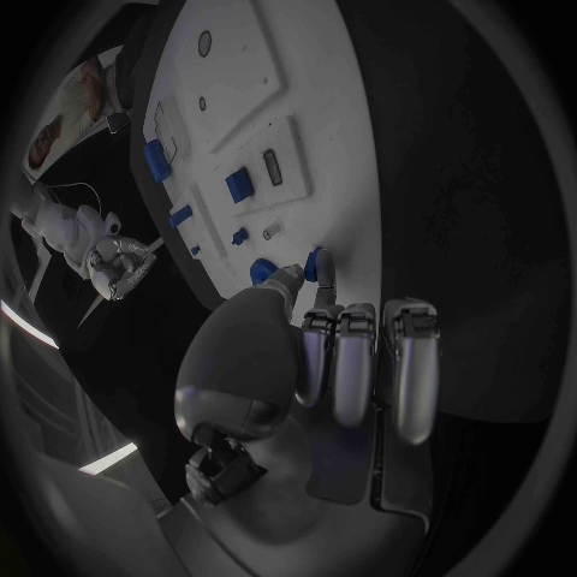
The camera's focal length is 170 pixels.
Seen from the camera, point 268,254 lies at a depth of 19.8 cm.
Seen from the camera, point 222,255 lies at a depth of 26.0 cm.
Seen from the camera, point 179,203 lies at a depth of 24.1 cm.
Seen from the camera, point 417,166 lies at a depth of 7.5 cm.
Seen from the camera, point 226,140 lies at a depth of 12.9 cm.
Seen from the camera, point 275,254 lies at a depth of 19.1 cm.
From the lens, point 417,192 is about 8.4 cm away.
